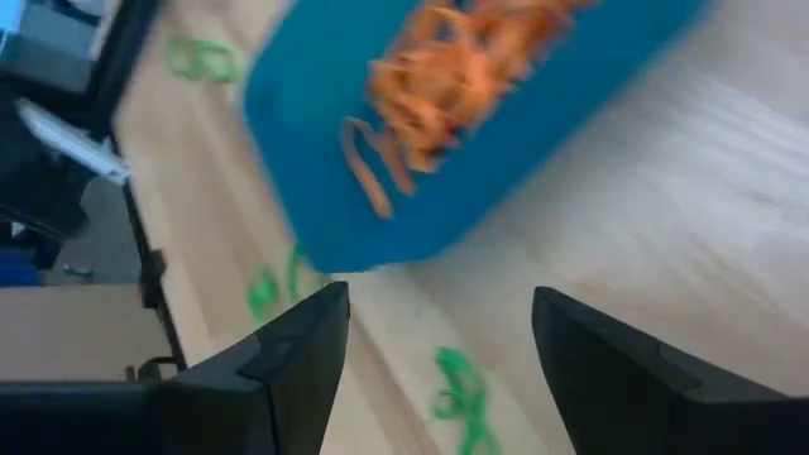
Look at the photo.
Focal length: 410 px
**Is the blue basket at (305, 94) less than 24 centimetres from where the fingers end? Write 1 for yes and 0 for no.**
1

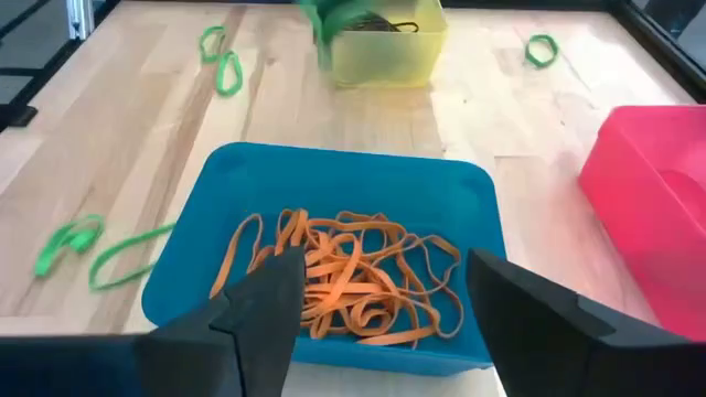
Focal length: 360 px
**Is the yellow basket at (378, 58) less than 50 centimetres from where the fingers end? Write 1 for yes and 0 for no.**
1

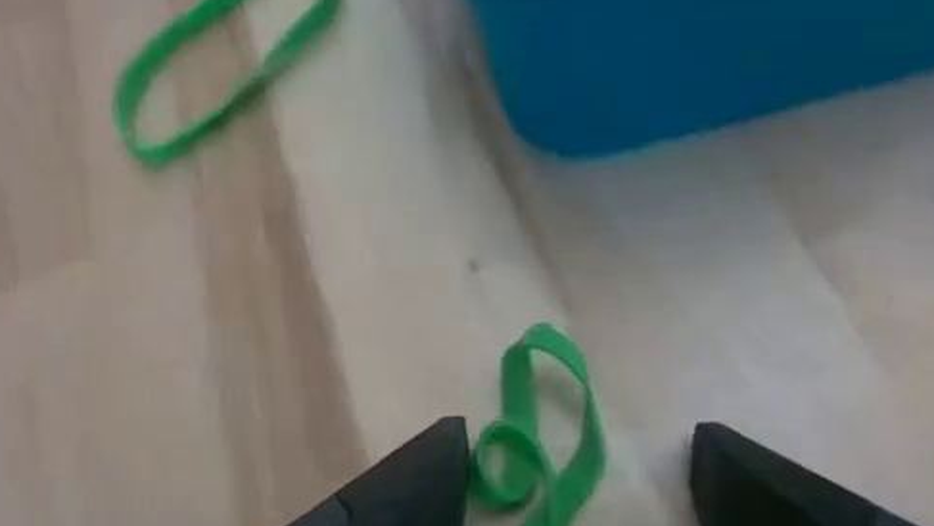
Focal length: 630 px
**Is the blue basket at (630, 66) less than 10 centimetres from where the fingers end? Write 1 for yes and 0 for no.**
1

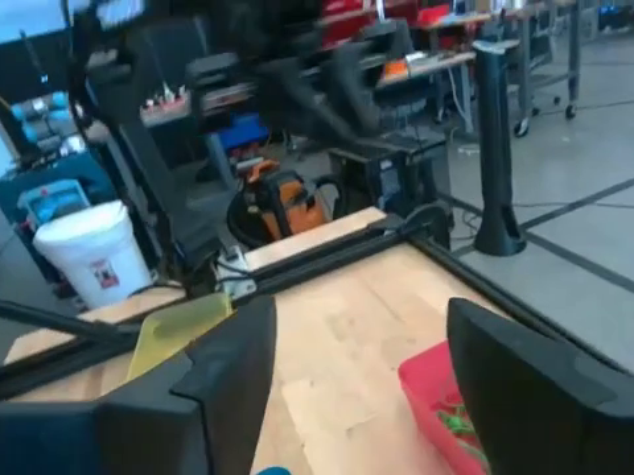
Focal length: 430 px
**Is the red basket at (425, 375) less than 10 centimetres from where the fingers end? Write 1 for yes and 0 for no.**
0

